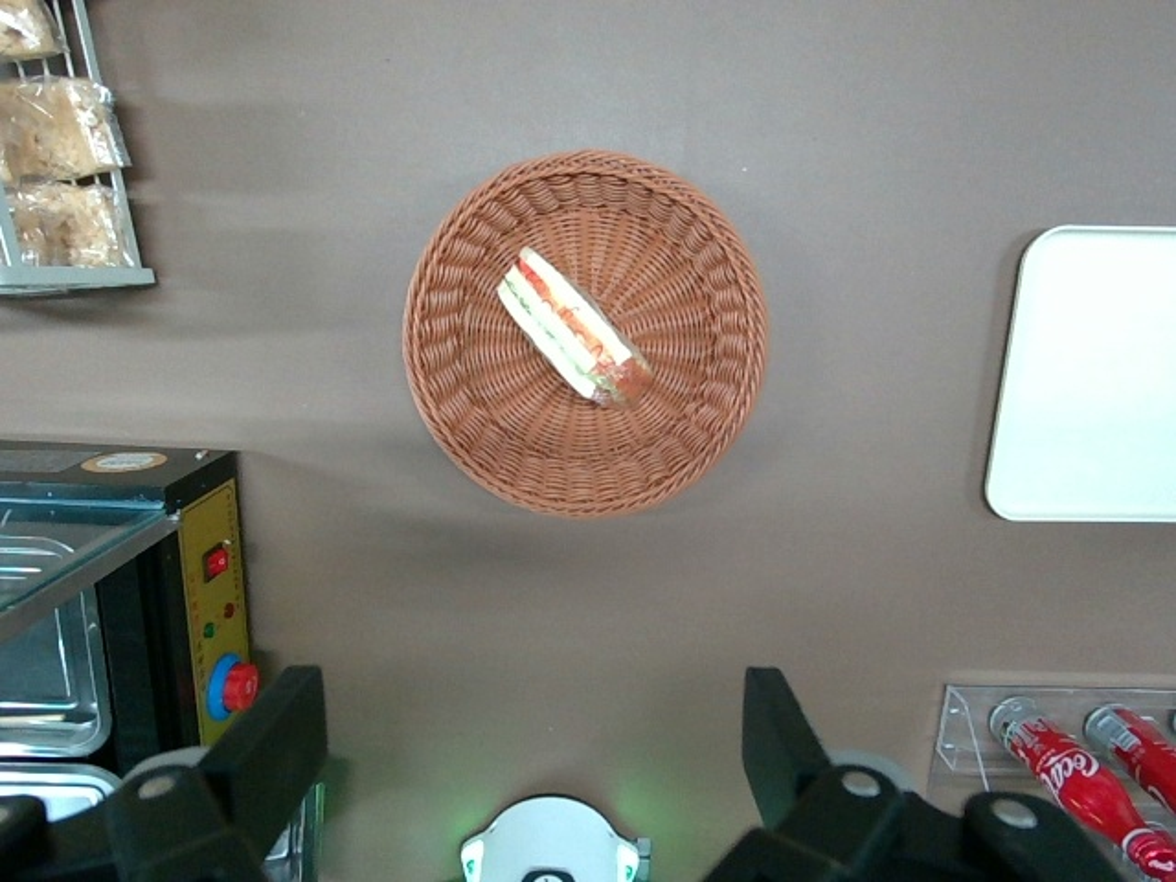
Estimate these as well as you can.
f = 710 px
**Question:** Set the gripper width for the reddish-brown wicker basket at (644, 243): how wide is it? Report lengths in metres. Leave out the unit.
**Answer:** 0.291

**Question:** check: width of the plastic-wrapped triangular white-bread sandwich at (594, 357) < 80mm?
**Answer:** Yes

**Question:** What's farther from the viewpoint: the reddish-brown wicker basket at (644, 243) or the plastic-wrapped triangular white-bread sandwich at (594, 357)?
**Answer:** reddish-brown wicker basket

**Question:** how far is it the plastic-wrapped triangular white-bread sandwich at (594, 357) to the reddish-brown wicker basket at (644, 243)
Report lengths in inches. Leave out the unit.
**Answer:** 5.7

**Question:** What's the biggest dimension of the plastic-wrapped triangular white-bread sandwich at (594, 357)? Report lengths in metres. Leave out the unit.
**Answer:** 0.150

